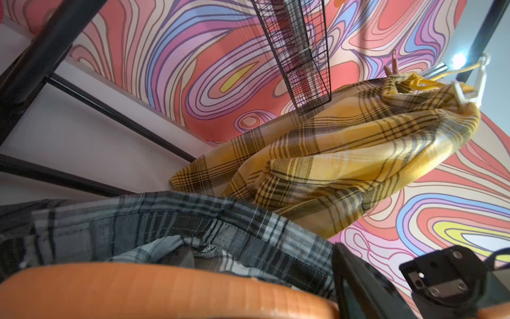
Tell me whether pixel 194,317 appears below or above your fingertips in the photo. Below.
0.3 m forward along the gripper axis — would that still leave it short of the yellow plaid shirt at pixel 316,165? No.
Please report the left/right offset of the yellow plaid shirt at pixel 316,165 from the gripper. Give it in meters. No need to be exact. right 0.09
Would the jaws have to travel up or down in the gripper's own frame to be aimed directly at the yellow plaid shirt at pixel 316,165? down
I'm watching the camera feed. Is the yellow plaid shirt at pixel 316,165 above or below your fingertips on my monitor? Above.
